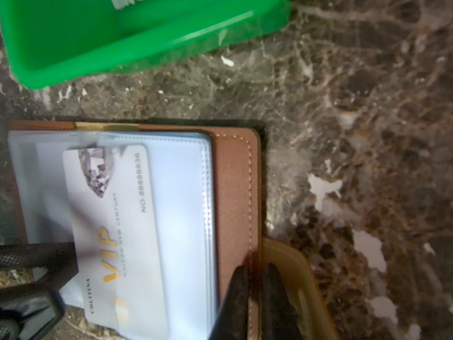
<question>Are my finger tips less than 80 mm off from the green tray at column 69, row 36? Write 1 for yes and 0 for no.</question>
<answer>0</answer>
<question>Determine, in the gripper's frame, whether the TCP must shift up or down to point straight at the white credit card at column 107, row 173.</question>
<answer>Up</answer>
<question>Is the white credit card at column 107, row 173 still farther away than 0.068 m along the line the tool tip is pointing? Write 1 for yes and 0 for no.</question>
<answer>0</answer>
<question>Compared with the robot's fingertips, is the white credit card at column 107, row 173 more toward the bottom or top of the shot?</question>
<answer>Top</answer>
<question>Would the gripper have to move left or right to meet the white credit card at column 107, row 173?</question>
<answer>Left</answer>
